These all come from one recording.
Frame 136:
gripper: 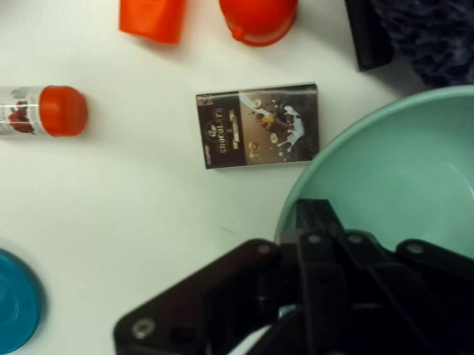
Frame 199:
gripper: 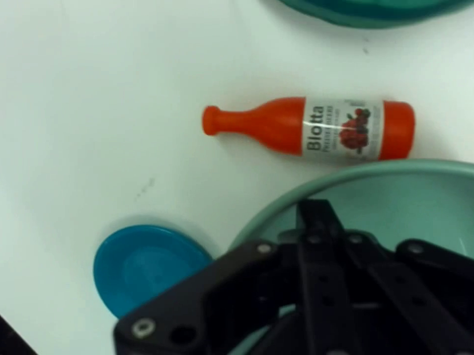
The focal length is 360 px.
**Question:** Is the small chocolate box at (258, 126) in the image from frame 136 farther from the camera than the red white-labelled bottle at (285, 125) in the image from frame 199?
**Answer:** yes

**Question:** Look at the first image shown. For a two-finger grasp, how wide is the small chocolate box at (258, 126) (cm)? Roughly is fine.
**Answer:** 5 cm

